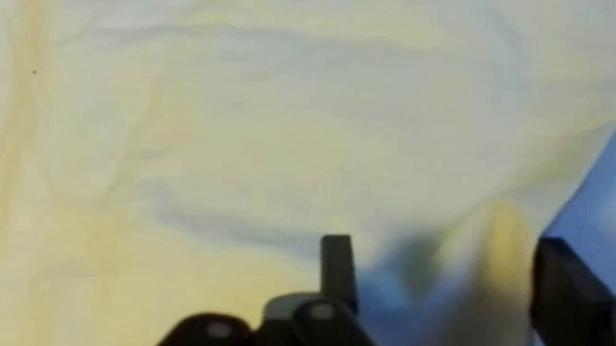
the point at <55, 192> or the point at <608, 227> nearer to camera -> The point at <608, 227>
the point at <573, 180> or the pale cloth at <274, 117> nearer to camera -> The point at <573, 180>
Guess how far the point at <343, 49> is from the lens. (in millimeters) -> 232 millimeters
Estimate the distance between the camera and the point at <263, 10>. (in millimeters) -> 250 millimeters
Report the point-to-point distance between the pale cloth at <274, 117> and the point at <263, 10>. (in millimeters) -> 49 millimeters
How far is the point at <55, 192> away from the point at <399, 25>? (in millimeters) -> 135 millimeters
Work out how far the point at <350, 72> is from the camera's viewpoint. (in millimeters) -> 226 millimeters
